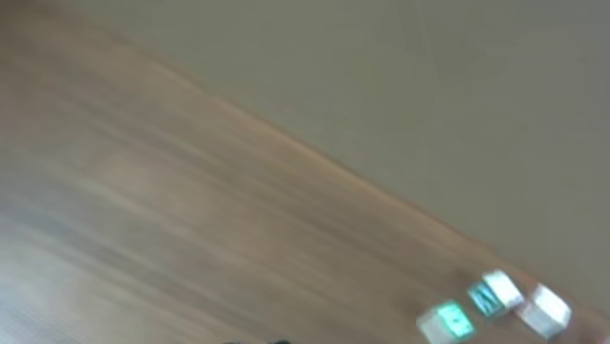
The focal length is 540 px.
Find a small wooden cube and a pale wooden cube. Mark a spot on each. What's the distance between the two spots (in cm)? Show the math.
Small wooden cube: pixel (446, 325), depth ≈ 47.8 cm
Pale wooden cube: pixel (545, 313), depth ≈ 53.2 cm
Gap across the image ≈ 11.9 cm
Depth gap = 53.2 - 47.8 = 5.4 cm
Total distance = √(gap across the image² + depth gap²) = √(11.9² + 5.4²) = 13.1 cm
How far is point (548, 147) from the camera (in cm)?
50.2
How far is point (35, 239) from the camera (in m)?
0.43
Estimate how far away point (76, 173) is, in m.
0.49
